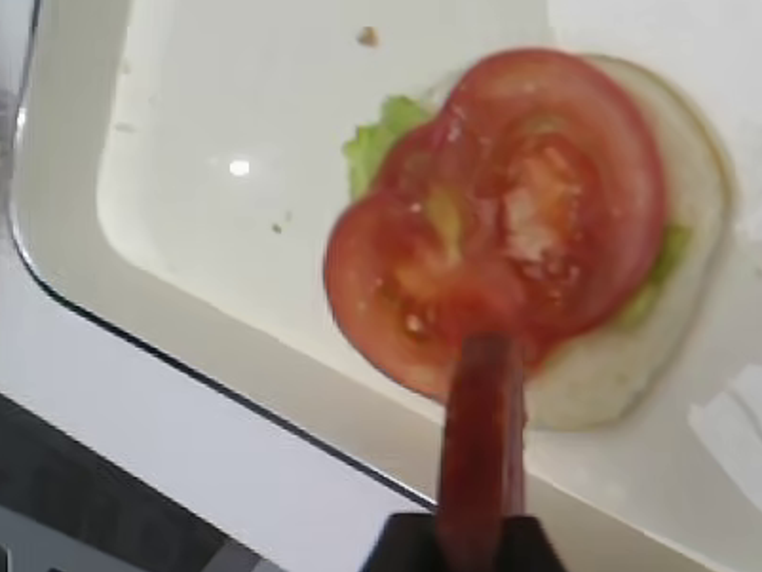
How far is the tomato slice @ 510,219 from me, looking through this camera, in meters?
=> Relative to the camera, the tomato slice @ 510,219 sits at a depth of 0.208 m.
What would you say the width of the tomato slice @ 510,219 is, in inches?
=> Edge to edge, the tomato slice @ 510,219 spans 2.4 in.
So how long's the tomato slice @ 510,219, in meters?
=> Along its longest axis, the tomato slice @ 510,219 measures 0.090 m.
